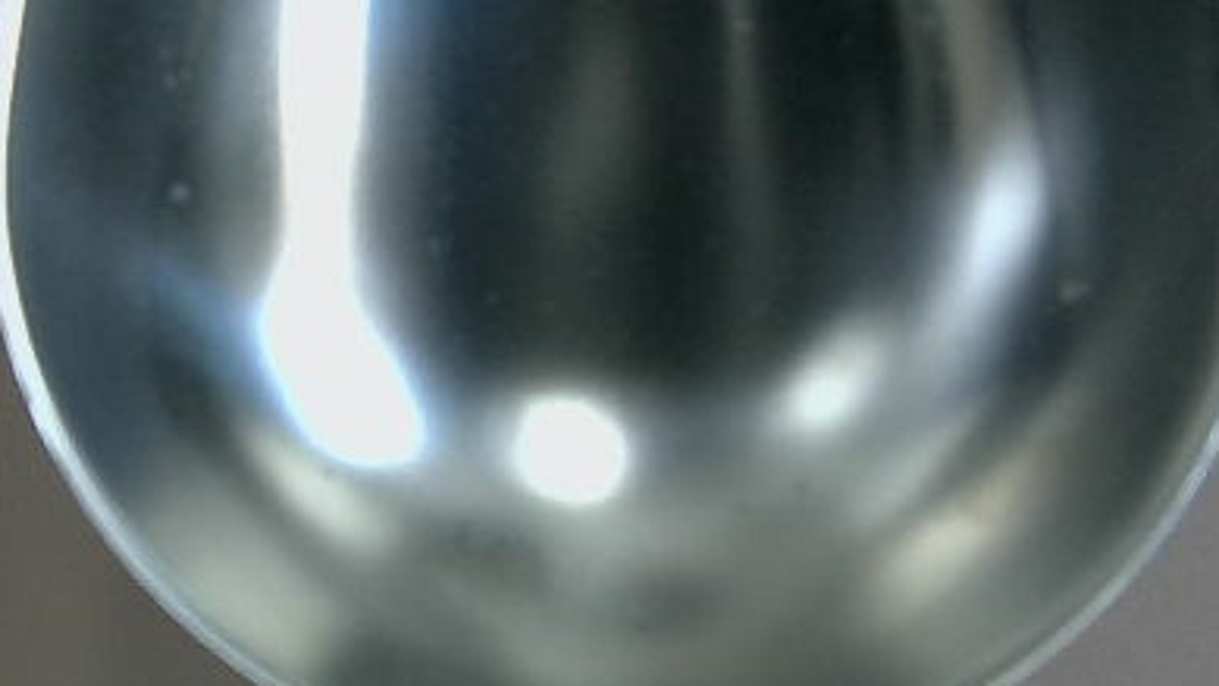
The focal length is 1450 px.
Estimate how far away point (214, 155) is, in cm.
12.6
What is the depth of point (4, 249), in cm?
10.8
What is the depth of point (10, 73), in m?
0.111
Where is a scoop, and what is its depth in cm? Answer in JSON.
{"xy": [637, 258], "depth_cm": 13.5}
